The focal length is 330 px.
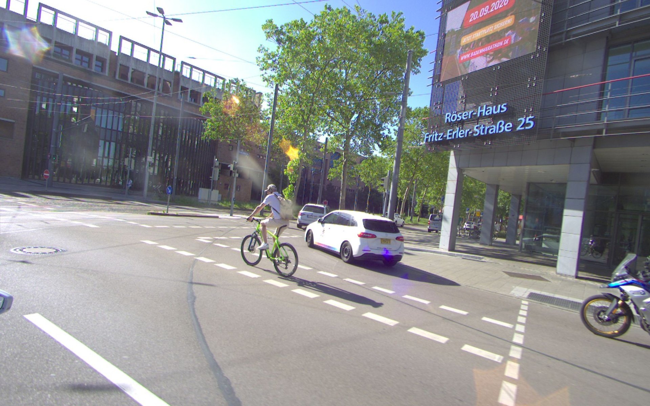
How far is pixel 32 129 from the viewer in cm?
3963

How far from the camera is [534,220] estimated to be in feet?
63.4

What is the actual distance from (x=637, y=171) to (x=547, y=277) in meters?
7.35

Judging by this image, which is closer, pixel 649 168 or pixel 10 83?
pixel 649 168

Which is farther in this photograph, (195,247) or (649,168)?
(649,168)

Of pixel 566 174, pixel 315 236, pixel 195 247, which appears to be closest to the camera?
pixel 195 247

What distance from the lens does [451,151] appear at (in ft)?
48.9

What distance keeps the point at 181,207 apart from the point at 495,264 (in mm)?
22181

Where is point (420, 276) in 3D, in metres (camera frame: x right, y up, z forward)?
(2.76, -1.82, 9.86)

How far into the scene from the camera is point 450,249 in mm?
16174

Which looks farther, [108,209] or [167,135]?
[167,135]

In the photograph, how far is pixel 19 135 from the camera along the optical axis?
38.5 m

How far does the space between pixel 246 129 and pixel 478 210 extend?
119ft

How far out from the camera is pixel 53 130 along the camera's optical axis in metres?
34.7

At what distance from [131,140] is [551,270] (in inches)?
1897

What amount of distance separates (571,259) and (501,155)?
481cm

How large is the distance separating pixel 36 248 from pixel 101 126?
4388cm

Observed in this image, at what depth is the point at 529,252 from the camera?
57.6 ft

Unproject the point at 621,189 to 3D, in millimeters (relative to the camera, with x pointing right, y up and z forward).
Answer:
(13233, 967, 15015)

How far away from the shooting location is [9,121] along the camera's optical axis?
37.8 metres

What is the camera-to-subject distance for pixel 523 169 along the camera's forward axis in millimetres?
14072

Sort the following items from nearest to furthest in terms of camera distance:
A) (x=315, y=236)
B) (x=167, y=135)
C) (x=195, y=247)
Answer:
(x=195, y=247)
(x=315, y=236)
(x=167, y=135)

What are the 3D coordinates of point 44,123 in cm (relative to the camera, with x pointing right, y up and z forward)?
(-3368, 1012, 3985)
